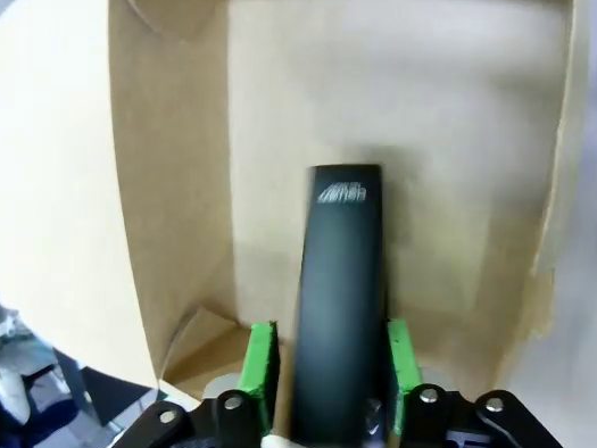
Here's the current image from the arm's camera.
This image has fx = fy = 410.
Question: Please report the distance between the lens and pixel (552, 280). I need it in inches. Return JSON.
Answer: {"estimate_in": 4.4}

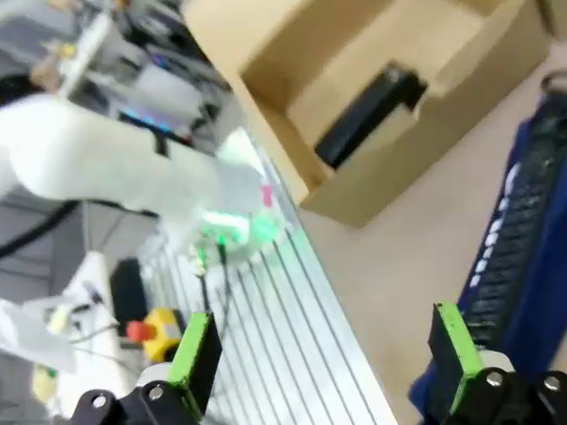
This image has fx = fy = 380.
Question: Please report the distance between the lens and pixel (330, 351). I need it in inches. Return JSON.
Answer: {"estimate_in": 18.6}

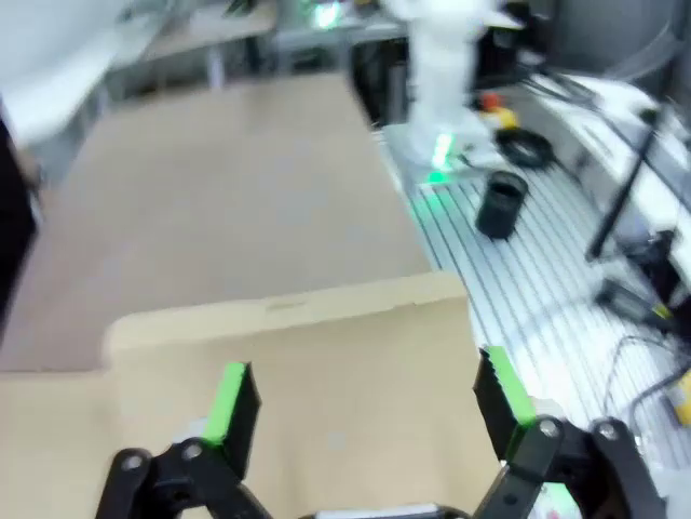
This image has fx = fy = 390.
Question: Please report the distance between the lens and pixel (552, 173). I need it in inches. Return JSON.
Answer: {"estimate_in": 32.1}

